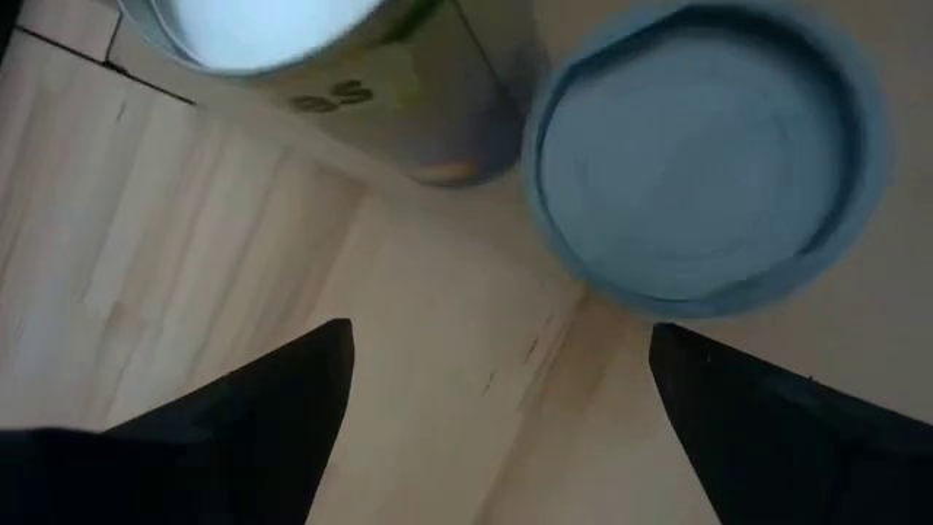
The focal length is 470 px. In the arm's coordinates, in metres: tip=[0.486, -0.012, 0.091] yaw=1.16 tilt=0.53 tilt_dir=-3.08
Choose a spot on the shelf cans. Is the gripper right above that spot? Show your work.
Shelf cans: at (707, 152)
Spot straight below the gripper: (551, 337)
Gap right in the image ≈ 0.041 m
Gap up in the image ≈ 0.039 m
Image right, in the arm's axes = (cos(yaw), sin(yaw)) = (cos(1.16), sin(1.16)) = (0.399, 0.917)
Image up, in the arm's axes = (-sin(yaw), cos(yaw)) = (-0.917, 0.399)
Move = gap right * image right + gap up * image up = 0.041 * (0.399, 0.917) + 0.039 * (-0.917, 0.399) = (-0.019, 0.053) m
New position = tip + move = (0.486, -0.012) + (-0.019, 0.053) = (0.467, 0.041) m
Distance to move = sqrt((-0.019)^2 + 0.053^2) = 0.056 m
Lined up (within 0.02 m)? 0.056 >= 0.02, so no
